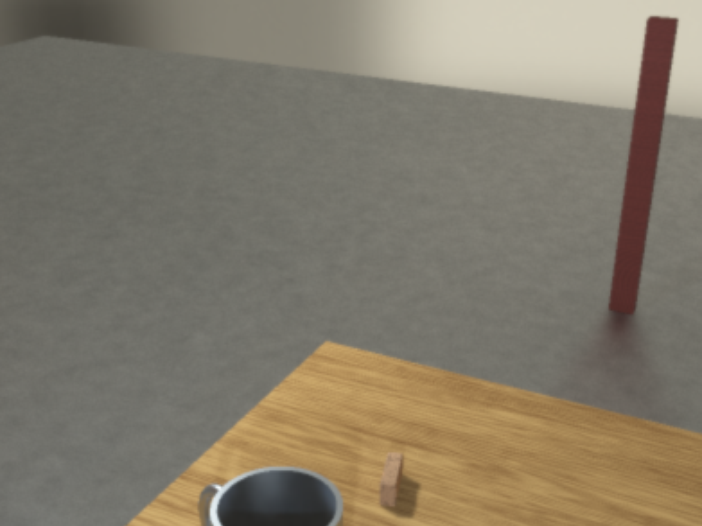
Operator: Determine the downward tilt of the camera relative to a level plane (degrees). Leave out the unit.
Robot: 24
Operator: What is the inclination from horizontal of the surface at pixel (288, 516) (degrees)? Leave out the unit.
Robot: 88
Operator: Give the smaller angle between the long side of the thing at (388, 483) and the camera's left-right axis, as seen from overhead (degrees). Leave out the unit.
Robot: 80
